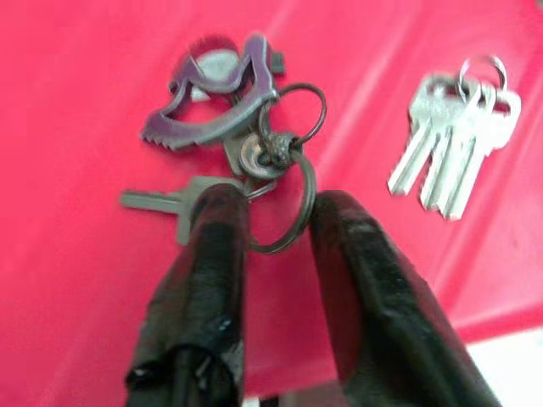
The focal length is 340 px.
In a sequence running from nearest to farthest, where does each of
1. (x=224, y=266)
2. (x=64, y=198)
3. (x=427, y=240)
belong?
(x=224, y=266) → (x=427, y=240) → (x=64, y=198)

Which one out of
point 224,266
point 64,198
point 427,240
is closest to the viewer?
point 224,266

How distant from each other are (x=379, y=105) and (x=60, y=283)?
5.28 inches

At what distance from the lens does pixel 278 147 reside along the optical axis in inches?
4.77

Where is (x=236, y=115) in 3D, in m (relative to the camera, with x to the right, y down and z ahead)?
(-0.012, -0.033, 0.131)

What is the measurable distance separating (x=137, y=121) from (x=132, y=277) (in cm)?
6.2

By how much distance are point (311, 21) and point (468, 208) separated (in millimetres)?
93

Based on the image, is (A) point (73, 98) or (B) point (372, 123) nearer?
(B) point (372, 123)

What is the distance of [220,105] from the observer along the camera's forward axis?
133 mm

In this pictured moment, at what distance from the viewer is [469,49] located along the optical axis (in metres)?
0.125

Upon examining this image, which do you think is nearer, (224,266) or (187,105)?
(224,266)

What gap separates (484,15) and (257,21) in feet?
0.285

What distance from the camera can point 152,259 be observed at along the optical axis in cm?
11.9

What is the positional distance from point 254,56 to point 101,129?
0.231 feet

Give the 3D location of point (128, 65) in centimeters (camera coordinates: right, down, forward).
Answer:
(-6.1, -6.0, 14.9)

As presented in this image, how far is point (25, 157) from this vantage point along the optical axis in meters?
0.146

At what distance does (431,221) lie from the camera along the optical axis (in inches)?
4.39

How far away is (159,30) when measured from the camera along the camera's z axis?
0.151m

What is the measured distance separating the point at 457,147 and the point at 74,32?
0.577 feet

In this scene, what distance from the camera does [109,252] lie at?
124mm

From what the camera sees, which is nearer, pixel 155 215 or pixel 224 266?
pixel 224 266

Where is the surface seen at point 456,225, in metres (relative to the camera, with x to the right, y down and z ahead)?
(0.061, 0.008, 0.110)

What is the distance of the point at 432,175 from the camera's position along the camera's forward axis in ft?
0.375
